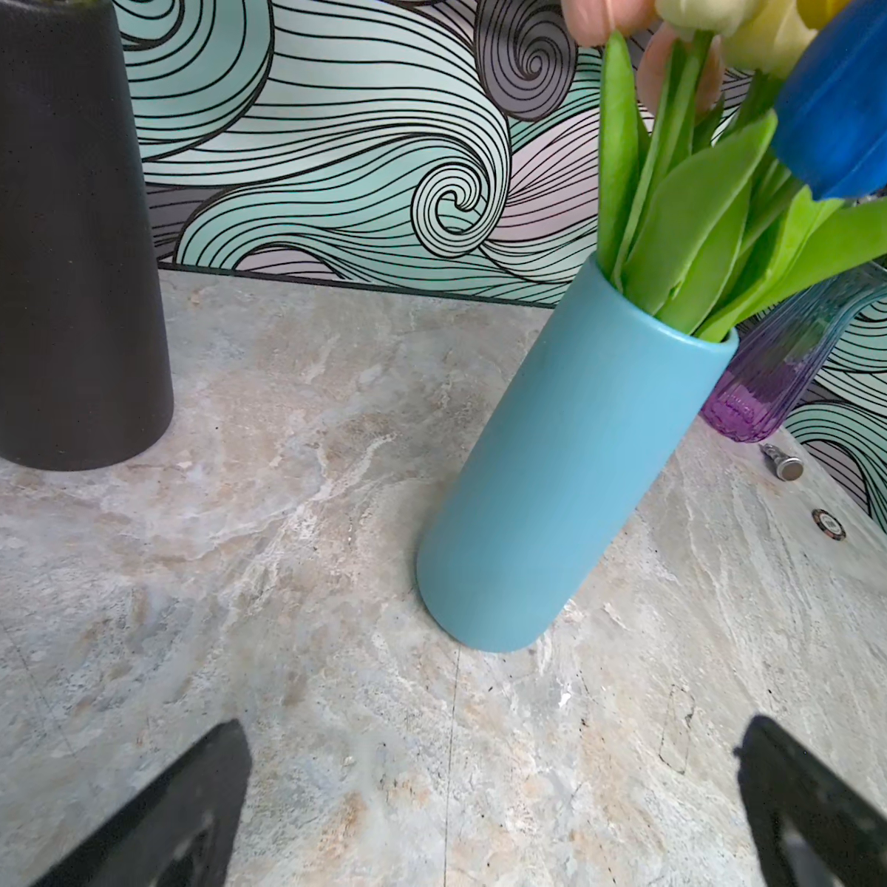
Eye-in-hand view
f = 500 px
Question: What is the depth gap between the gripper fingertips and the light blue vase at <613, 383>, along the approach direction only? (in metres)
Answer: 0.127m

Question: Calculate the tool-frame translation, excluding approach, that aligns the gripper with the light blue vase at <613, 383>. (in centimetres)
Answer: 4.8cm to the right, then 2.1cm up

